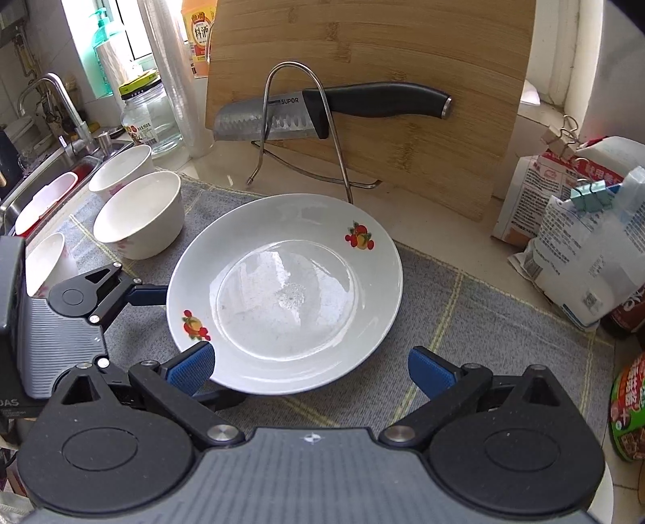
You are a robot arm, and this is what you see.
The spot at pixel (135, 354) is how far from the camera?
approximately 226 millimeters
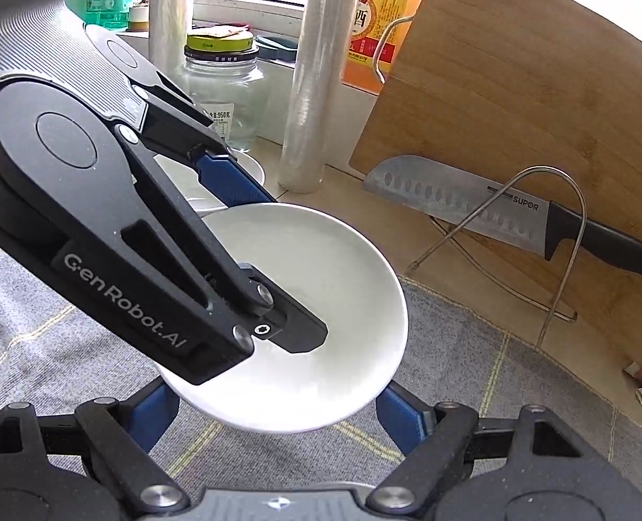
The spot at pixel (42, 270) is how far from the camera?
approximately 66 millimeters
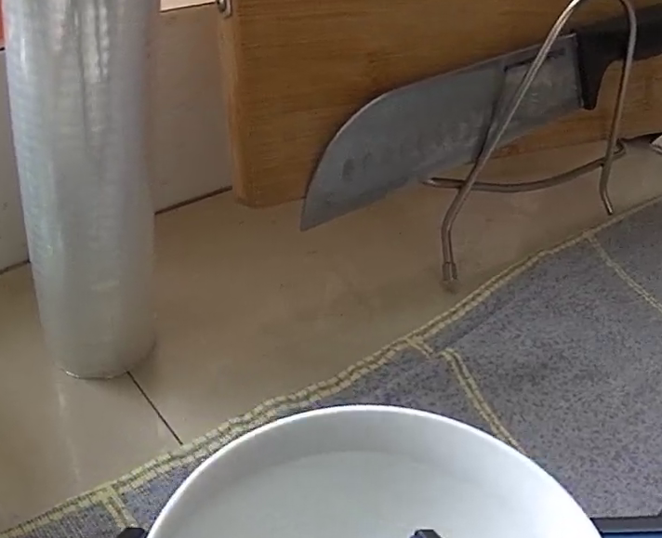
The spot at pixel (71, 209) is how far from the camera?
approximately 212 millimeters
